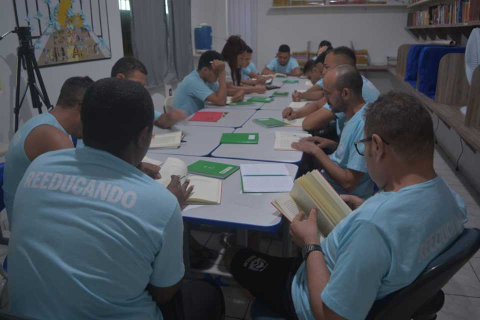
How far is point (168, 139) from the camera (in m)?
2.234
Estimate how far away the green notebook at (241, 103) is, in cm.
349.0
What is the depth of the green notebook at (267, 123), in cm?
266.4
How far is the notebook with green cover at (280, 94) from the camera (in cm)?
403.5
